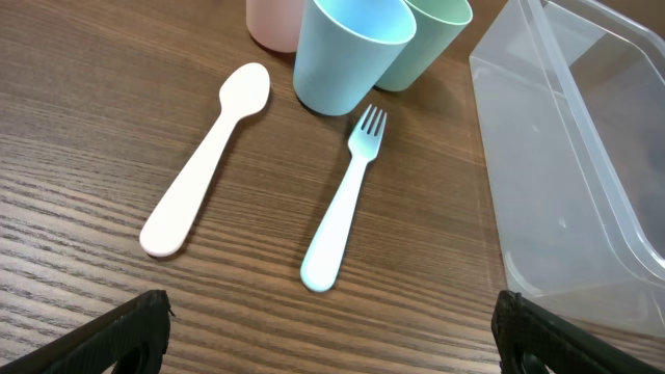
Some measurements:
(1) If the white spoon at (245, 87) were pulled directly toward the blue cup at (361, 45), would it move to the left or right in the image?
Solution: right
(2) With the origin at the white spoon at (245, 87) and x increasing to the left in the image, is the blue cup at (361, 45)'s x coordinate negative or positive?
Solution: negative
